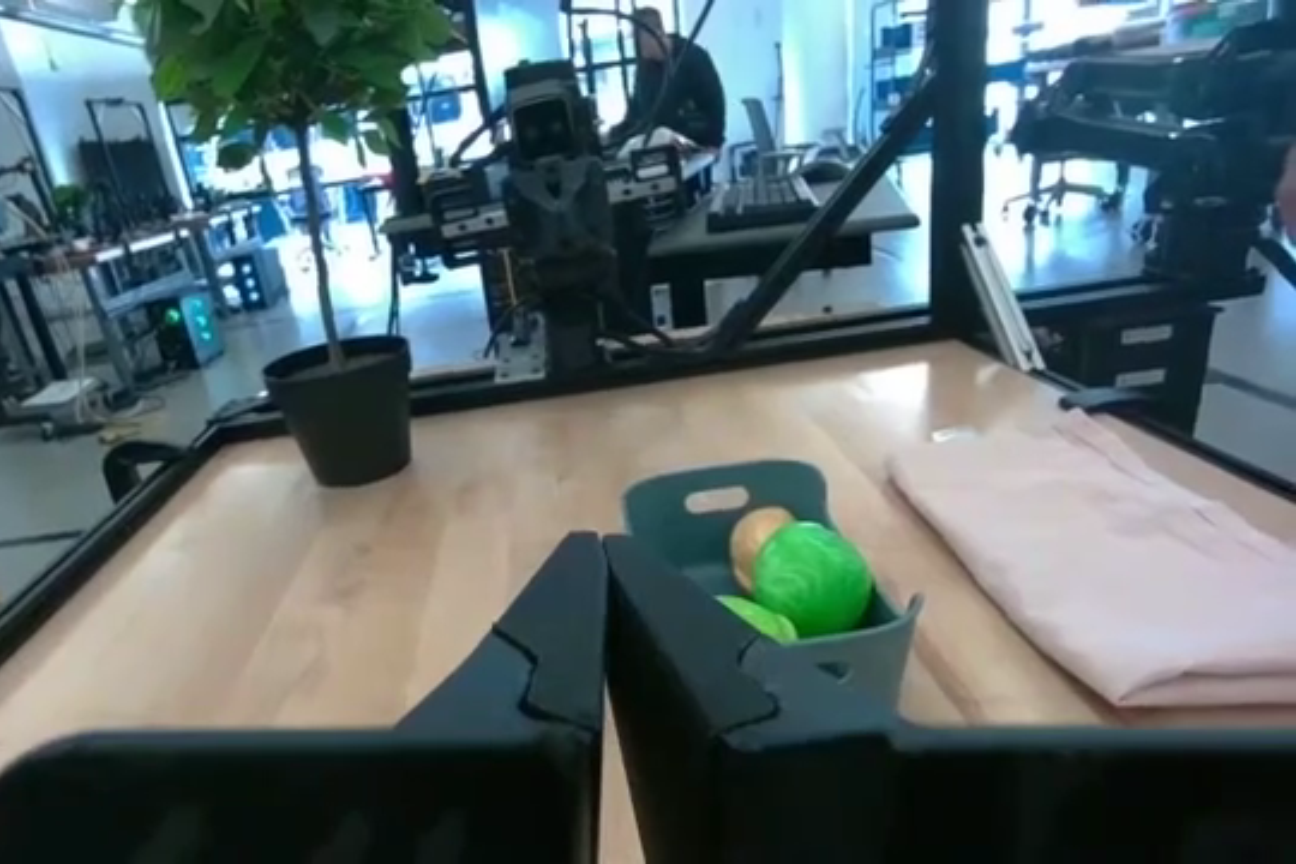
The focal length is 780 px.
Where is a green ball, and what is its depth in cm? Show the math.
Position in the image: (810, 565)
Opposite edges: (766, 543), (860, 616)
Size in the image = √((860 − 766)² + (616 − 543)²) = 119 px
True size ≈ 4.9 cm
Depth = focal length × true size ÷ size in the image = 780 × 4.9 ÷ 119 = 32.1 cm
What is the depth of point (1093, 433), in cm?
48.3
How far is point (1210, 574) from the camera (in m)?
0.340
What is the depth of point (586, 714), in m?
0.060
